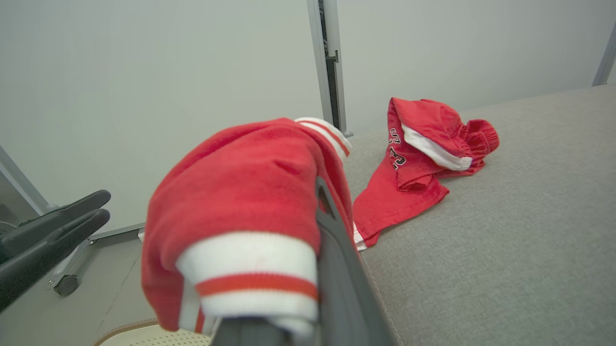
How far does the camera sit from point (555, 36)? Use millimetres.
731 millimetres
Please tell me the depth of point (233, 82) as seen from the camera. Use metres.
0.657 metres
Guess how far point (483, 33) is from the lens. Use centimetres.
69.4 centimetres
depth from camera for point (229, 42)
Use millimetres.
606 millimetres
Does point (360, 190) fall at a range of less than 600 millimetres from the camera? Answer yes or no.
Yes
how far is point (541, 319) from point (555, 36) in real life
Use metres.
1.043 metres
